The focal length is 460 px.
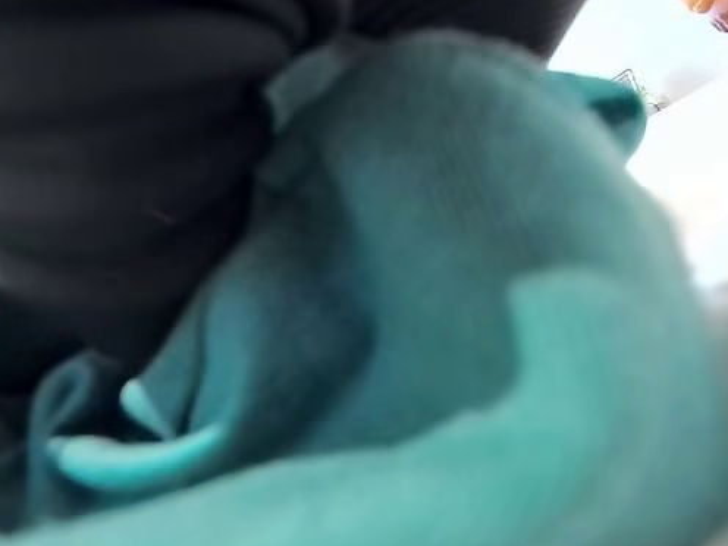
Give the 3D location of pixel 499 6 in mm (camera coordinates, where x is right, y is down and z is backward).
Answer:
(20, -39, -73)

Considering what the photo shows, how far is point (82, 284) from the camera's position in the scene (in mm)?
69

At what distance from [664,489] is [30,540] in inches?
3.05

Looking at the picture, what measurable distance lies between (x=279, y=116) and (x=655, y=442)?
66 mm

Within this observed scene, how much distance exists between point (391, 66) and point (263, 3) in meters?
0.018

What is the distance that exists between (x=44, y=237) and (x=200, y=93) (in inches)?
1.14

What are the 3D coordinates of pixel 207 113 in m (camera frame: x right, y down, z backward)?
(-0.020, -0.020, -0.063)

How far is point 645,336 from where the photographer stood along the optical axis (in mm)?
52

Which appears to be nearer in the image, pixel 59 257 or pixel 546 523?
pixel 546 523

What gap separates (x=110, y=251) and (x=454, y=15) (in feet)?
0.199

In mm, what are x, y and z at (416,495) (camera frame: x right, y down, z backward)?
(6, 24, -47)

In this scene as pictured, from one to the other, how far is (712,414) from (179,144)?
80mm

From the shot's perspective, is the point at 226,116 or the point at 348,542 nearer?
the point at 348,542

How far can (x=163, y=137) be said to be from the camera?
6.2cm

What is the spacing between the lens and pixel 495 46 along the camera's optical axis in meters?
0.070

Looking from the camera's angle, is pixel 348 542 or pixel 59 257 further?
pixel 59 257

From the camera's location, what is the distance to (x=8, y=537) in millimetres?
60

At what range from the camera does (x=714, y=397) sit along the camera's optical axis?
59mm

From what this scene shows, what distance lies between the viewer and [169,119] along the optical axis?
0.200 ft

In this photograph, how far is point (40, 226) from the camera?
2.49 inches

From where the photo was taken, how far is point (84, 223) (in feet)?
0.210
